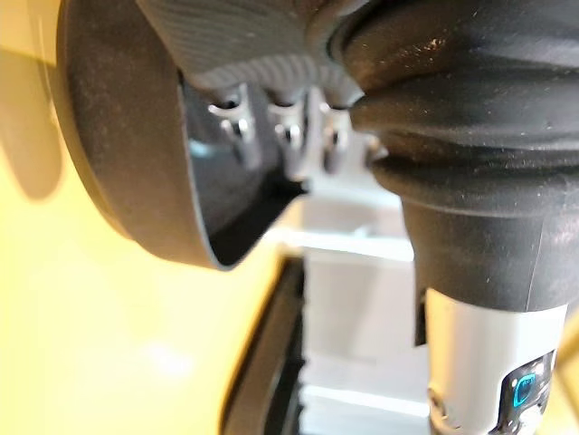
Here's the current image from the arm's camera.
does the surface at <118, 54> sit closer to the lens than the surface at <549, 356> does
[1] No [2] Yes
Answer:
[1] No
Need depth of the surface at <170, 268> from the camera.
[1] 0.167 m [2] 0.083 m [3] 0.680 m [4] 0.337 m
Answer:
[1] 0.167 m
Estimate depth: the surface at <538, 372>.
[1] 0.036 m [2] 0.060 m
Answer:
[2] 0.060 m
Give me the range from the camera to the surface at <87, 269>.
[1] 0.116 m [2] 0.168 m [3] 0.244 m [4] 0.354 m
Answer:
[1] 0.116 m
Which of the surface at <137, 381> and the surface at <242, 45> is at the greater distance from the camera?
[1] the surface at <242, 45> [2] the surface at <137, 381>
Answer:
[2] the surface at <137, 381>
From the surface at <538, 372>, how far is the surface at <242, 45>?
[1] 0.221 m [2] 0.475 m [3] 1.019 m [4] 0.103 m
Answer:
[4] 0.103 m
